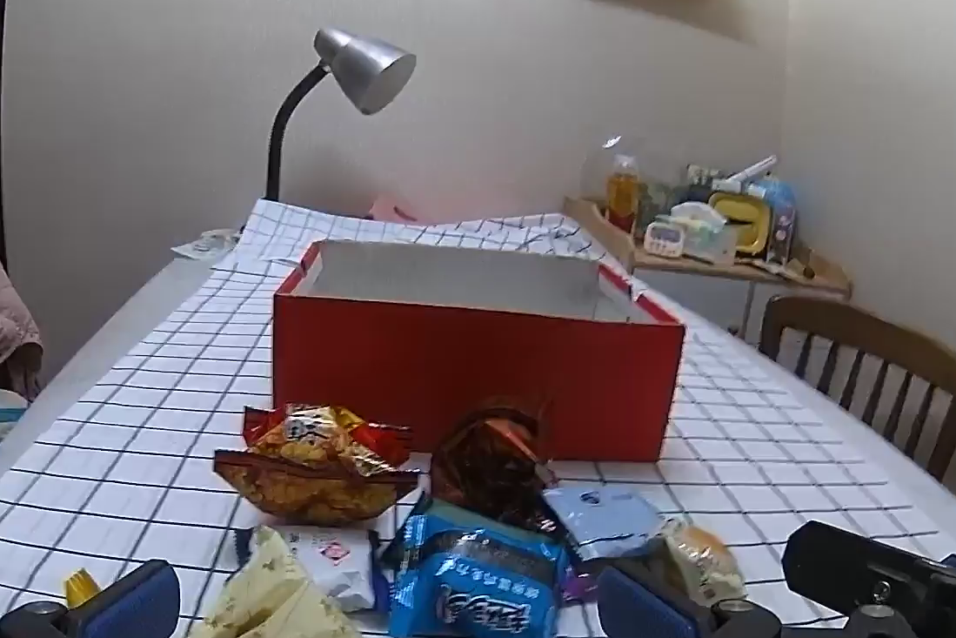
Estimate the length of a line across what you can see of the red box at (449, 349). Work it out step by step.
Actual size ~ 27.1 cm
Edges: (273, 339), (679, 363)
Apparent size = sqrt((679 - 273)**2 + (363 - 339)**2) = 407 px
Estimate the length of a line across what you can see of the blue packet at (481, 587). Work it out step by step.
Actual size ~ 7.3 cm
Edges: (401, 565), (557, 608)
Apparent size = sqrt((557 - 401)**2 + (608 - 565)**2) = 162 px
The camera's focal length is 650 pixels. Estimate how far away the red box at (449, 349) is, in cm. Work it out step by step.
Distance from the camera = focal length * actual size / apparent size = 650 * 27.1 / 407 = 43.3 cm
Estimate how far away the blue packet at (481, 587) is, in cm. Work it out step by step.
Distance from the camera = focal length * actual size / apparent size = 650 * 7.3 / 162 = 29.3 cm
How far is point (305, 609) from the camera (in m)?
0.240
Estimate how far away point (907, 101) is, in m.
0.897
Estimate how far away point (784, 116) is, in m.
1.300
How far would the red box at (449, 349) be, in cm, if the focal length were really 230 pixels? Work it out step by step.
Distance from the camera = focal length * actual size / apparent size = 230 * 27.1 / 407 = 15.3 cm
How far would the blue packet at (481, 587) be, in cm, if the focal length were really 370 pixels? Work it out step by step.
Distance from the camera = focal length * actual size / apparent size = 370 * 7.3 / 162 = 16.7 cm
